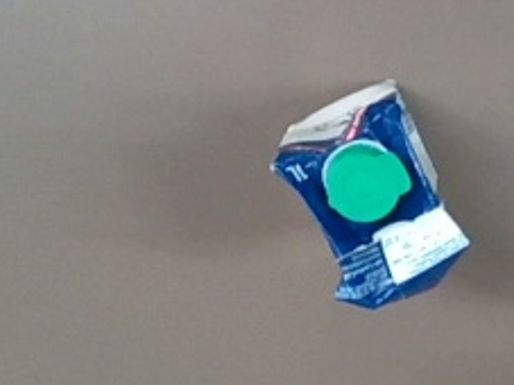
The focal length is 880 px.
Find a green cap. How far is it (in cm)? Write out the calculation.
Pixel: (367, 180)
Opposite edges: (333, 151), (392, 210)
Span in pixels = √((392 − 333)² + (210 − 151)²) = 83 px
Real span ≈ 3.5 cm
Depth = focal length × real span / span in pixels = 880 × 3.5 / 83 = 37.1 cm
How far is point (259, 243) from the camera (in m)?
0.569
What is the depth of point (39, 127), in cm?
56.4
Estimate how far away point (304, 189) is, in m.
0.381
